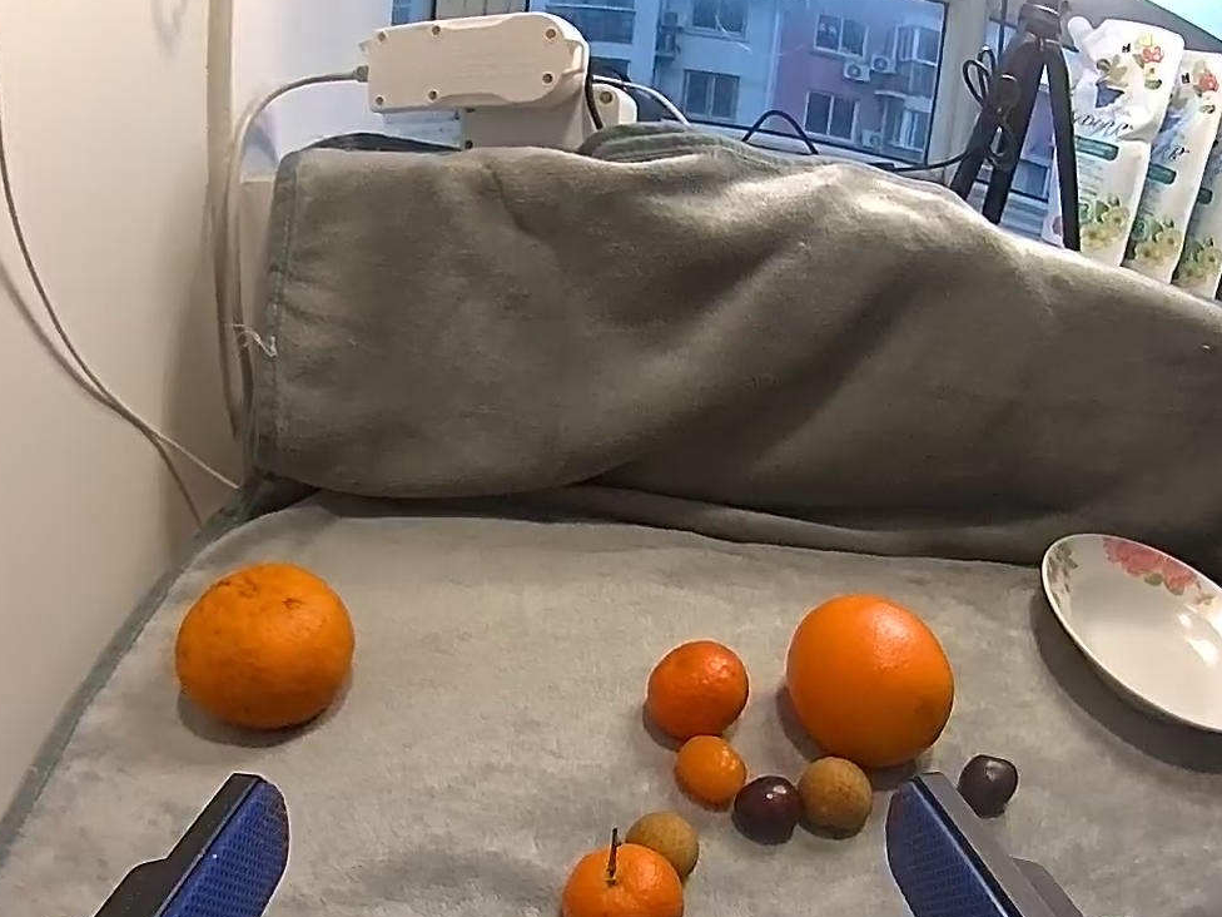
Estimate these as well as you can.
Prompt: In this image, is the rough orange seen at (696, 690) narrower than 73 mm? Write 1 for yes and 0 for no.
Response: 1

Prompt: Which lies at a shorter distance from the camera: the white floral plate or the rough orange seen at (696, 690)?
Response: rough orange

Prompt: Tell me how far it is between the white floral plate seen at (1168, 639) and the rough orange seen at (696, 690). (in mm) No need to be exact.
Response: 325

